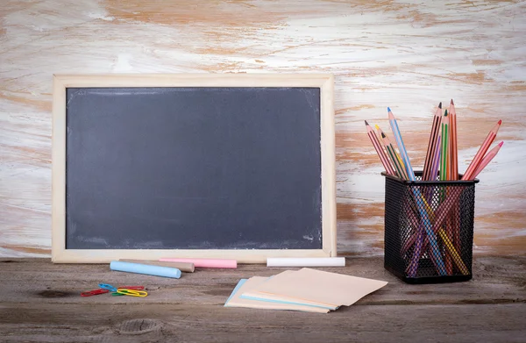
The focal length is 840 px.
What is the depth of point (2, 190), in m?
0.92
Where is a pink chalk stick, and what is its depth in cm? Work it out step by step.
Position in the image: (205, 262)
Edge pixels: (159, 260), (237, 264)
Size in pixels = sqrt((237 - 159)^2 + (264 - 260)^2) = 78 px
Real size: about 8.0 cm
Distance from the camera = focal length * real size / size in pixels = 840 * 8.0 / 78 = 86.2 cm
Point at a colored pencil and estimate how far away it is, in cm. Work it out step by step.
Position in the image: (417, 198)
Edge pixels: (387, 107), (440, 274)
Size in pixels = sqrt((440 - 387)^2 + (274 - 107)^2) = 175 px
Real size: about 16.8 cm
Distance from the camera = focal length * real size / size in pixels = 840 * 16.8 / 175 = 80.6 cm
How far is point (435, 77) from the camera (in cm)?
91.6
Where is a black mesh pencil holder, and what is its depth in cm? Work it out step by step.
Position in the image: (429, 229)
Edge pixels: (421, 172), (432, 282)
Size in pixels = sqrt((432 - 421)^2 + (282 - 172)^2) = 111 px
Real size: about 10.6 cm
Distance from the camera = focal length * real size / size in pixels = 840 * 10.6 / 111 = 80.2 cm
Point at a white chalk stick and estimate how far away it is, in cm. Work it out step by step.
Position in the image: (306, 261)
Edge pixels: (266, 261), (344, 261)
Size in pixels = 344 - 266 = 78 px
Real size: about 8.0 cm
Distance from the camera = focal length * real size / size in pixels = 840 * 8.0 / 78 = 86.2 cm
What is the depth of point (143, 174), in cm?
87.8
